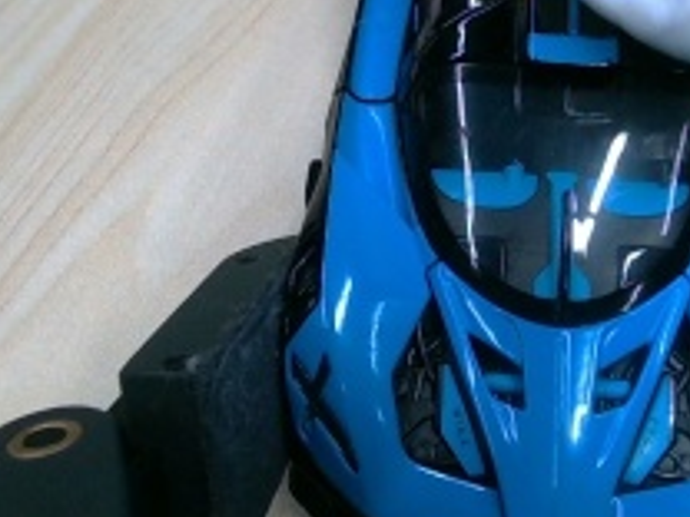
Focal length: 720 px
How far do you reckon point (605, 57) is from point (681, 422)?
[a] 81 millimeters [b] 43 millimeters
b
Based on this photo, what's the distance between point (595, 120) and point (529, 442)?
[a] 145 millimeters [b] 19 millimeters [c] 74 millimeters [d] 37 millimeters
d
please estimate depth for point (608, 256)
[a] 158 millimeters [b] 331 millimeters [c] 36 millimeters [d] 75 millimeters
d
quick q: point (681, 422) under 90 millimeters from the cam?
[a] Yes [b] No
a
How far apart are point (436, 266) and point (24, 409) in real space, point to point?
[a] 72 millimeters [b] 156 millimeters
a
At what distance from the camera does point (595, 120) appear?
[a] 34 millimeters [b] 52 millimeters [c] 80 millimeters
c
When you look at this picture and think about how far things are from the camera, which would you say is nearer, point (24, 409) or point (529, 442)?
[a] point (24, 409) [b] point (529, 442)
b
